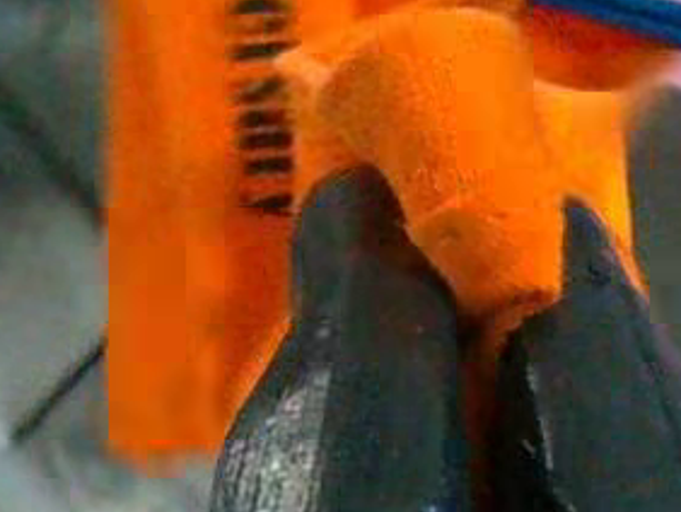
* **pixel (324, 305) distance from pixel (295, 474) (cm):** 1.2
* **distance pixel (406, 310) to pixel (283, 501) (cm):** 1.5
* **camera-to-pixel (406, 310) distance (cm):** 6.6
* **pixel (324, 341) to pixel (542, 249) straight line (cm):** 1.6
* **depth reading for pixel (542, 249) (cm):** 6.8
